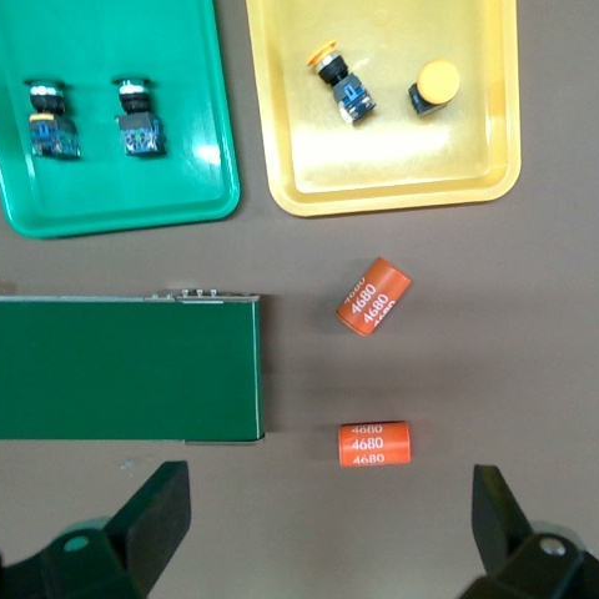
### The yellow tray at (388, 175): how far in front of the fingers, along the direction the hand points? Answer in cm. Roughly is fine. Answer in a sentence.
Along where the gripper points, the separation between its tips and the yellow tray at (388, 175) is 38 cm.

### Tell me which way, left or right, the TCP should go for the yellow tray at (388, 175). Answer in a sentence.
Horizontally, the yellow tray at (388, 175) is offset from the gripper to the right.

